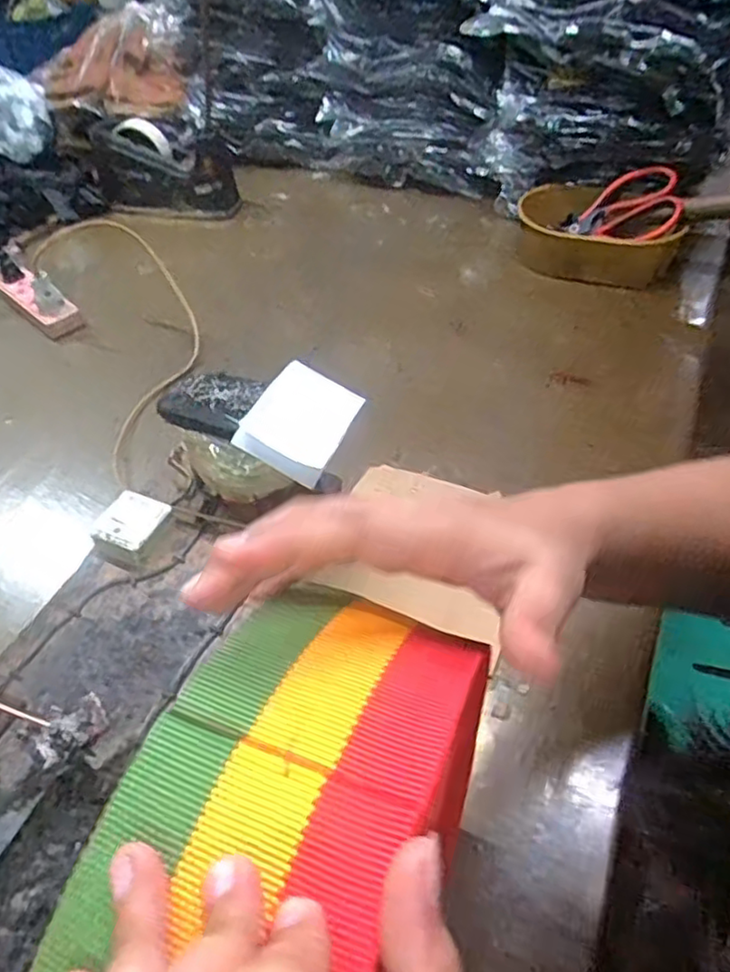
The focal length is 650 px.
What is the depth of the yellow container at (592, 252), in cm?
76.5
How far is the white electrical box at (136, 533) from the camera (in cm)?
49.0
